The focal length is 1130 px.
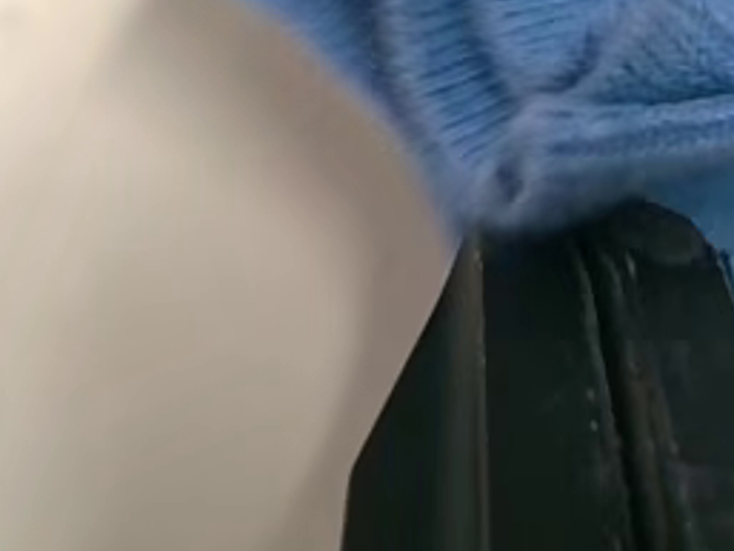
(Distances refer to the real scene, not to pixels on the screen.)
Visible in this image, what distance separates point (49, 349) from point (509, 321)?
6.3 centimetres

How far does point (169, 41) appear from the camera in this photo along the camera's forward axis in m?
0.13

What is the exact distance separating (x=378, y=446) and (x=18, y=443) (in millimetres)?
59

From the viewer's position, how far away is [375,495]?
6.6 cm

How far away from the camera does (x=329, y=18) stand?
9.4 cm

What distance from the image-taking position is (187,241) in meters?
0.12

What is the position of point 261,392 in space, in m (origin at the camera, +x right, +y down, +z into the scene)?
(-0.010, 0.011, 0.117)

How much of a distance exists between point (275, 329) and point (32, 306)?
0.03m

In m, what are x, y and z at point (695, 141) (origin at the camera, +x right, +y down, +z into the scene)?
(0.023, -0.009, 0.079)

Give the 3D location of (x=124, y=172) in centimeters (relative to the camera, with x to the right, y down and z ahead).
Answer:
(-2.6, -1.1, 12.4)

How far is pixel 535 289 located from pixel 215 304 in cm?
5.4

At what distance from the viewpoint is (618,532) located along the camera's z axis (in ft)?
0.20

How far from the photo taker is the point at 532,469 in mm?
64

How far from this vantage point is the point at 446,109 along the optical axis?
85 mm

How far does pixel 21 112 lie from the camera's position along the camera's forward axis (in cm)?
12.7

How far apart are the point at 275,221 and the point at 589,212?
0.168 feet

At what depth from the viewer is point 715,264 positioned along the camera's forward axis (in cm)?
7.1

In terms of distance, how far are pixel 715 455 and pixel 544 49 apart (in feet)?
0.12
